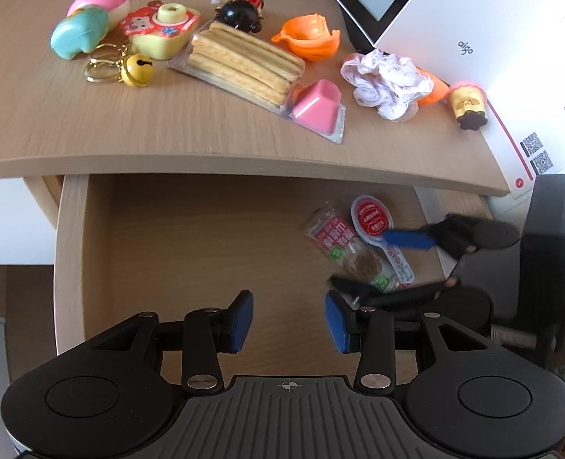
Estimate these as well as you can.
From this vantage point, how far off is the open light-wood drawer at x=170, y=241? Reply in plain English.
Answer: Roughly 22.4 centimetres from the viewpoint.
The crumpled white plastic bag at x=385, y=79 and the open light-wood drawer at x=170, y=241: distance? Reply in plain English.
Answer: Straight line: 20.0 centimetres.
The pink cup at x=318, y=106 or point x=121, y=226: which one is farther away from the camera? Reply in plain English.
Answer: It would be point x=121, y=226.
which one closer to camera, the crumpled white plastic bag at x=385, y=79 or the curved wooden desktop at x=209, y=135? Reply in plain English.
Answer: That's the curved wooden desktop.
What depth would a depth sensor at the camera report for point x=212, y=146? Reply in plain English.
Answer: Somewhere near 13.8 centimetres.
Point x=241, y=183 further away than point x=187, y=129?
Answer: yep
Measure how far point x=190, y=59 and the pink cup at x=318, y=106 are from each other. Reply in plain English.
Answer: Roughly 7.6 centimetres.
